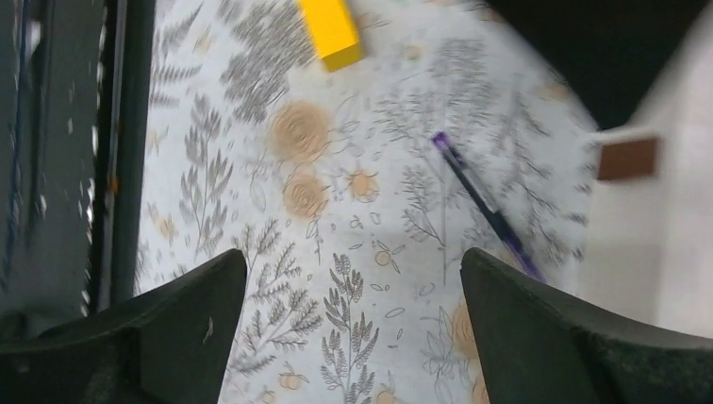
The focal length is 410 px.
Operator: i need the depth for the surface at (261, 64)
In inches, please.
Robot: The surface at (261, 64) sits about 10.8 inches away.
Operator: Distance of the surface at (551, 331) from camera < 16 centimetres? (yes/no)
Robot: yes
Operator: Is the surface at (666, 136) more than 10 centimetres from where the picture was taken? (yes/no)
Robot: yes
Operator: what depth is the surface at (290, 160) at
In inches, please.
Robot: 10.6 inches from the camera.
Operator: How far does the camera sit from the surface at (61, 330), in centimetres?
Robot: Estimated at 7.8 centimetres.
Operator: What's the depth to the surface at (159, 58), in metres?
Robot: 0.281 metres, roughly.
